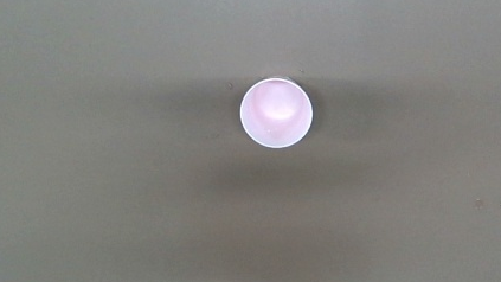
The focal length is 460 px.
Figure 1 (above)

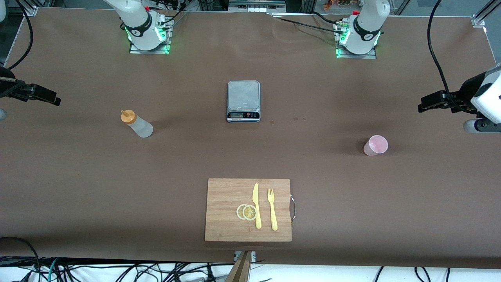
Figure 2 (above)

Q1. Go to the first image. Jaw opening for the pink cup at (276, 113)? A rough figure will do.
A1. 85 millimetres

